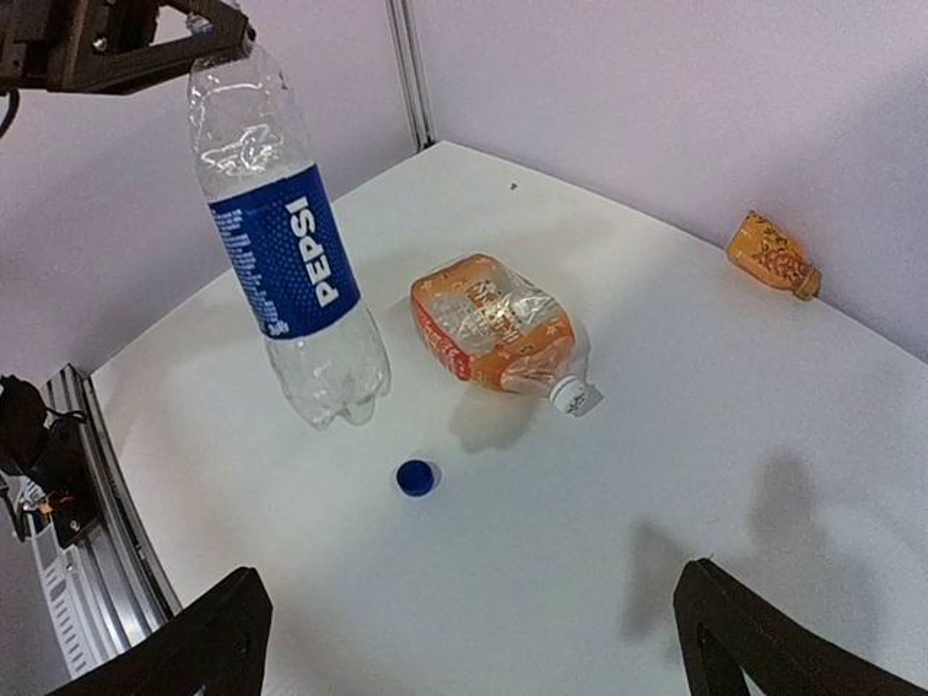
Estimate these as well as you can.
If a person looks straight into the lens, is the white cap at column 569, row 398 on their left side relative to the dark blue cap at column 416, row 474?

Yes

On a mirror-reversed display of this view, which side of the white cap at column 569, row 398 would the dark blue cap at column 416, row 474 show up on, left or right?

Right

